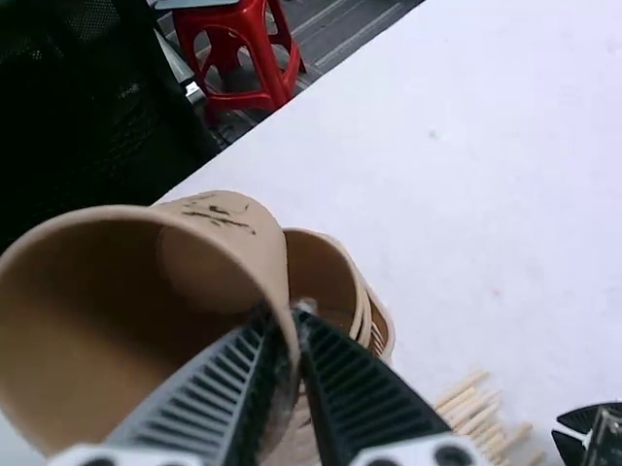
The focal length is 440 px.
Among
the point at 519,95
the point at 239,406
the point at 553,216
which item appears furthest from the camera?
the point at 519,95

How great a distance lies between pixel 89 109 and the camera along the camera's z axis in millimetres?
591

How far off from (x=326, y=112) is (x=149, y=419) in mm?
436

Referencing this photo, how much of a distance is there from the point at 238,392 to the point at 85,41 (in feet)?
1.838

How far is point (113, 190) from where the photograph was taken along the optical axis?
2.320 feet

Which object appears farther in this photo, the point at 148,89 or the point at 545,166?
the point at 148,89

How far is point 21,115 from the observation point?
0.521 meters

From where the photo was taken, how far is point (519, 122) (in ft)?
1.391

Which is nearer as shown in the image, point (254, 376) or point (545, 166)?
point (254, 376)

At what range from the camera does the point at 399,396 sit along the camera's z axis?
0.301ft

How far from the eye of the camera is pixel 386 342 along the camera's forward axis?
18.7cm

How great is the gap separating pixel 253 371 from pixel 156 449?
1.06 inches

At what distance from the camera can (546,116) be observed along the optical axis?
422 mm

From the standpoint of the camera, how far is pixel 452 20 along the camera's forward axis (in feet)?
1.709

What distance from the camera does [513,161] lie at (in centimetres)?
40.2

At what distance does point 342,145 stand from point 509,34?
232 millimetres

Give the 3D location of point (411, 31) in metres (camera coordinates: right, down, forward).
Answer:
(0.119, -0.241, 0.525)

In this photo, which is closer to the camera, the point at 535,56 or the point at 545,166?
the point at 545,166

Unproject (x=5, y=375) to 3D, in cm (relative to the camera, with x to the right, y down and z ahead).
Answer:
(-8.3, 3.8, 11.8)

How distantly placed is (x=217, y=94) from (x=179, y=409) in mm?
1478

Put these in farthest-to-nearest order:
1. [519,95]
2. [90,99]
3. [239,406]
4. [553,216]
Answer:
[90,99]
[519,95]
[553,216]
[239,406]

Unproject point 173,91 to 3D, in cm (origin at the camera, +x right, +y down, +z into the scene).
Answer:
(-21.4, -22.0, 68.3)

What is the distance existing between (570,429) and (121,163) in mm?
662
